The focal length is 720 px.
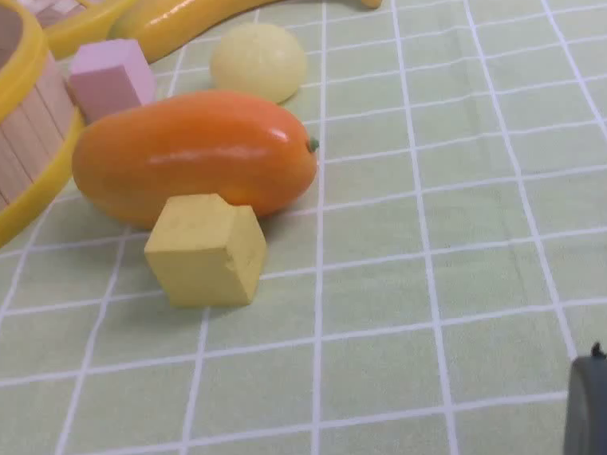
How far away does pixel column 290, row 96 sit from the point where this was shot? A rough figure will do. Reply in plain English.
The depth is 41 cm.

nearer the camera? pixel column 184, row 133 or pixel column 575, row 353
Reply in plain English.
Pixel column 575, row 353 is closest.

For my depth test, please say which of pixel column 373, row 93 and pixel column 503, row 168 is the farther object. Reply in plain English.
My answer is pixel column 373, row 93.

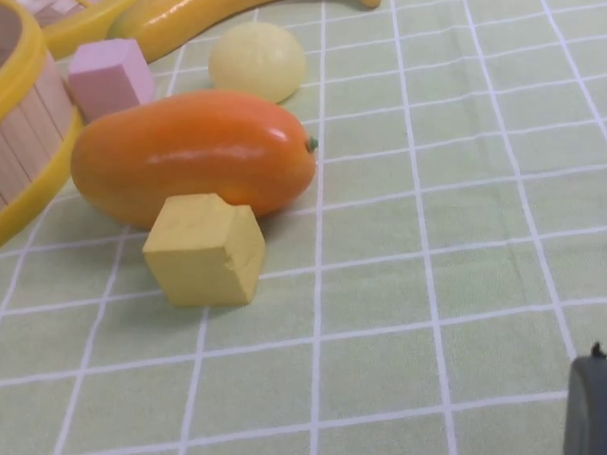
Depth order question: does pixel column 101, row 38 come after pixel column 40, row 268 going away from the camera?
yes

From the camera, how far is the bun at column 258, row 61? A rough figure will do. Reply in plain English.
Approximately 39 cm.

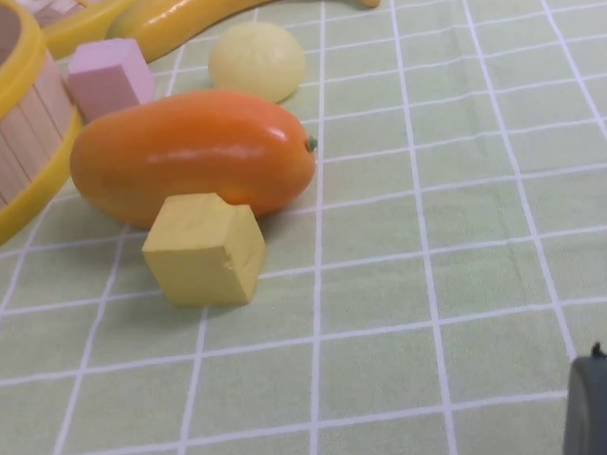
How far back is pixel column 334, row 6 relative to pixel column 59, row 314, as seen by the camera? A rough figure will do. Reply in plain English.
About 16 cm further away.

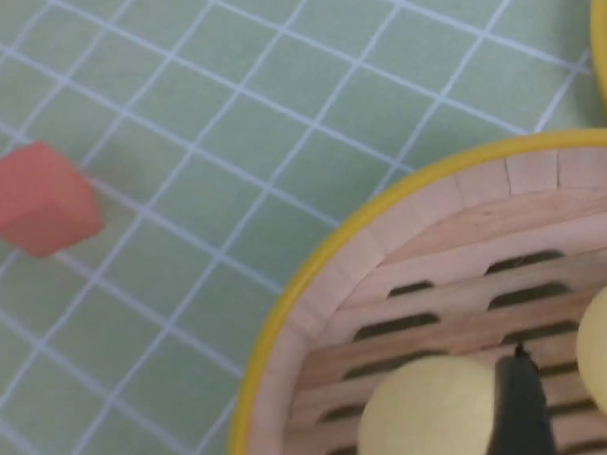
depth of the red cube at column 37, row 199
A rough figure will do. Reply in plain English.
Depth: 34 cm.

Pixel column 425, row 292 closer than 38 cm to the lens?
yes

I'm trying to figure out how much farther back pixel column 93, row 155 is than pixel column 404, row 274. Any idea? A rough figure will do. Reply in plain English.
12 cm, approximately.

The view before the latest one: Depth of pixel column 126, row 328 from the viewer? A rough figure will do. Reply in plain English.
I'd say 30 cm.

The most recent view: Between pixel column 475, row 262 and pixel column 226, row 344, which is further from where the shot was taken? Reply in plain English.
Pixel column 226, row 344 is further away.

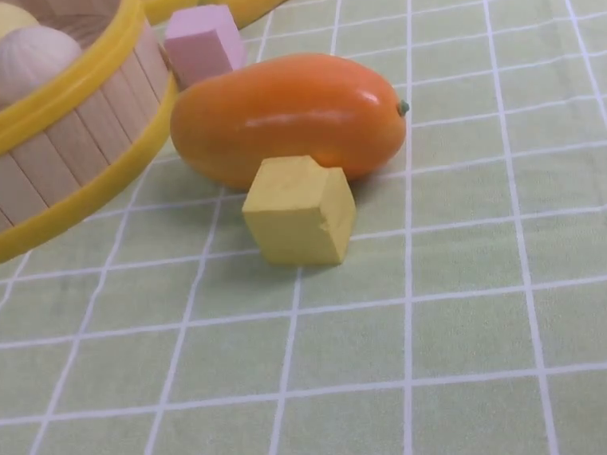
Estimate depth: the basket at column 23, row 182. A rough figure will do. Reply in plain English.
Somewhere near 35 cm.

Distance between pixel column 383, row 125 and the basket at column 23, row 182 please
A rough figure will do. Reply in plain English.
Looks like 17 cm.

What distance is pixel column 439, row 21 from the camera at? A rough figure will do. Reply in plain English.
Depth: 41 cm.

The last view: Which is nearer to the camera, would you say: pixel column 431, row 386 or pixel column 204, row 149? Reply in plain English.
Should be pixel column 431, row 386.

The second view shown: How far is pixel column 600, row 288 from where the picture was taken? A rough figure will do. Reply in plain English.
Depth: 26 cm.

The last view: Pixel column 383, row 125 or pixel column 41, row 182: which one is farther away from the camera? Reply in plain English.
Looks like pixel column 41, row 182.

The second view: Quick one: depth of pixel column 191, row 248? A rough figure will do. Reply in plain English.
Looks like 28 cm.

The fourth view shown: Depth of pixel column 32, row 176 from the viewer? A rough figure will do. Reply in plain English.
Estimated at 35 cm.

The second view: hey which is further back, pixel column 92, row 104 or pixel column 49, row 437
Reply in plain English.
It would be pixel column 92, row 104.

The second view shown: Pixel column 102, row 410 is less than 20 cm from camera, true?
no

